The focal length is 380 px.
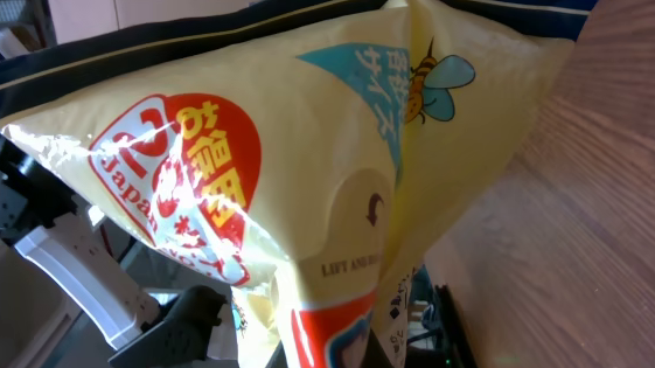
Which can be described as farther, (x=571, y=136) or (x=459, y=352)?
(x=459, y=352)

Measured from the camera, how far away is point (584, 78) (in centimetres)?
29.5

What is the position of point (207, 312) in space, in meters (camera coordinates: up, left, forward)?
(-0.166, 0.155, 0.485)

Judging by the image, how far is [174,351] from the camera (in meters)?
0.476

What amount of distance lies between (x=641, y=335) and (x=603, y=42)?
8.05 inches

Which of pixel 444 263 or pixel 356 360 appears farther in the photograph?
pixel 444 263

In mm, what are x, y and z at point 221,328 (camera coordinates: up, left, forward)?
(-189, 138, 489)

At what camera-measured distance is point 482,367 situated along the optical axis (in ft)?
1.486

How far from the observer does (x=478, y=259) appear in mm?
476

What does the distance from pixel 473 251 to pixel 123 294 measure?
457mm

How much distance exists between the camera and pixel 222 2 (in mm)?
924

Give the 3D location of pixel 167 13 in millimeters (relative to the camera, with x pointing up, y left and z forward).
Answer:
(421, 394, 939)

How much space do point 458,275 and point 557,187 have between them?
25.3 centimetres

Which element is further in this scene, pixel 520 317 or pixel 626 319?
pixel 520 317

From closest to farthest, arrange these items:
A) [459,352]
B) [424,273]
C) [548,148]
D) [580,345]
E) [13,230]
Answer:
[580,345], [548,148], [13,230], [459,352], [424,273]

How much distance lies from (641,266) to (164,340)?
1.610 feet

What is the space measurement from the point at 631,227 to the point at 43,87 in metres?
0.314

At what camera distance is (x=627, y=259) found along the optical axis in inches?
9.72

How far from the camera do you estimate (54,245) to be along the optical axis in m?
0.446

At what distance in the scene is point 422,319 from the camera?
0.606m

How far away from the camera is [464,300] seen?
520 millimetres

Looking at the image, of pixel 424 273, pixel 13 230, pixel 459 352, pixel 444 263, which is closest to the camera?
pixel 13 230

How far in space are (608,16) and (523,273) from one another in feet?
0.761
